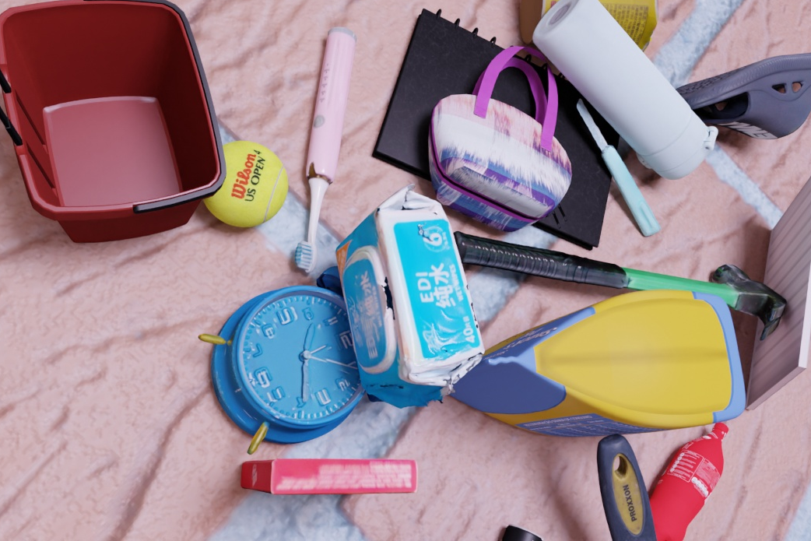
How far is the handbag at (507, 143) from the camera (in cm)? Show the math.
Endpoints: (507, 48), (506, 231)
Real size ≈ 16.5 cm
Size in pixels = √((507 - 506)² + (231 - 48)²) = 183 px
Focal length ≈ 710 px
Distance = focal length × real size / size in pixels = 710 × 16.5 / 183 = 64.0 cm
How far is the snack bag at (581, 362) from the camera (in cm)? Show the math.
Endpoints: (451, 395), (740, 363)
Real size ≈ 22.6 cm
Size in pixels = √((740 - 451)² + (395 - 363)²) = 291 px
Distance = focal length × real size / size in pixels = 710 × 22.6 / 291 = 55.1 cm
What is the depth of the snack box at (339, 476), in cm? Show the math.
Endpoints: (241, 476), (417, 476)
Real size ≈ 11.7 cm
Size in pixels = 417 - 241 = 176 px
Distance = focal length × real size / size in pixels = 710 × 11.7 / 176 = 47.2 cm
